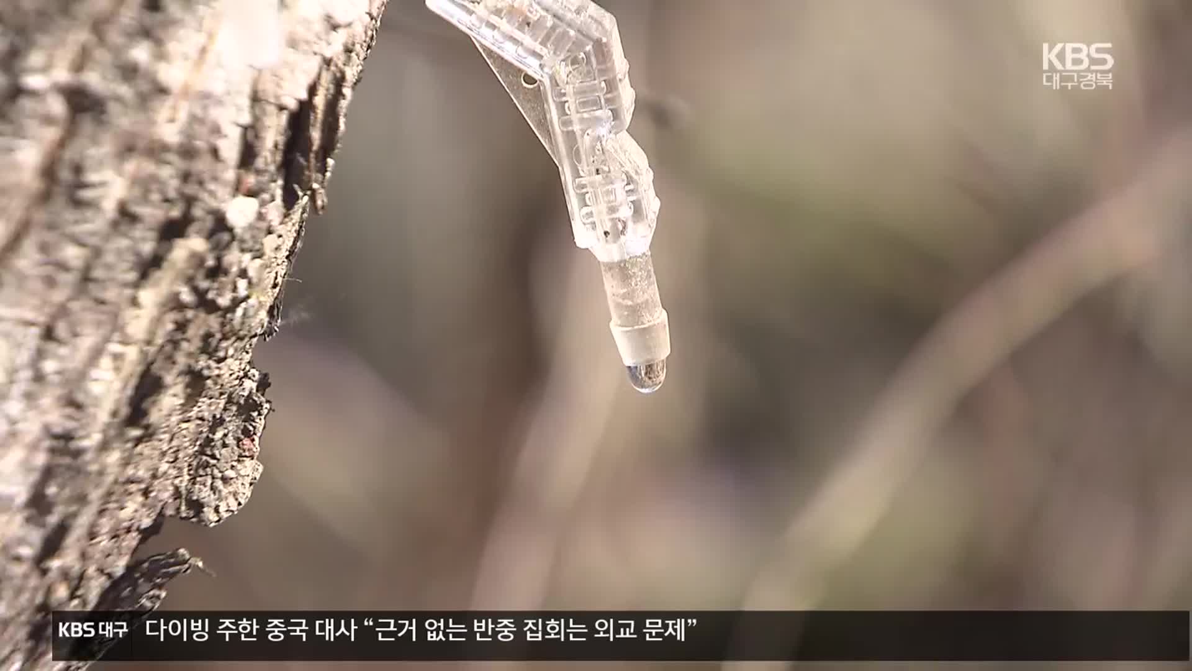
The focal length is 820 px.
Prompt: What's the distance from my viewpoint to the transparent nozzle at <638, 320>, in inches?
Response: ~5 in.

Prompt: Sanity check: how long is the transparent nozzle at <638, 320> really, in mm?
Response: ~19 mm.

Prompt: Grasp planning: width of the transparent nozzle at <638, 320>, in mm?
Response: ~8 mm.

